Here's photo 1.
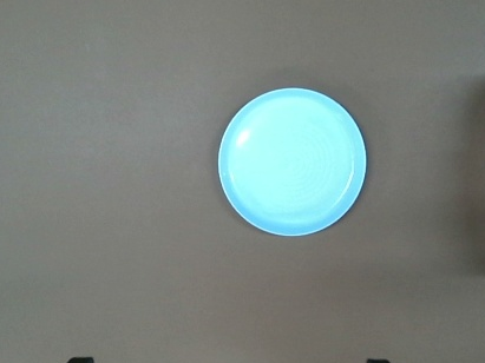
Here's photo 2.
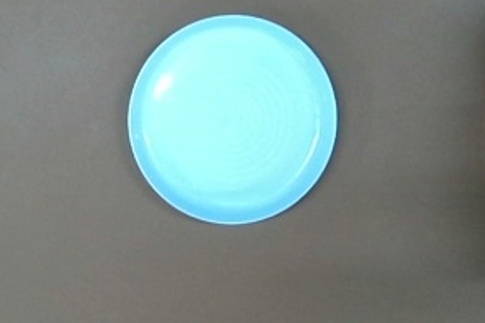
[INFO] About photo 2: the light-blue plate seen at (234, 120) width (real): 7 in
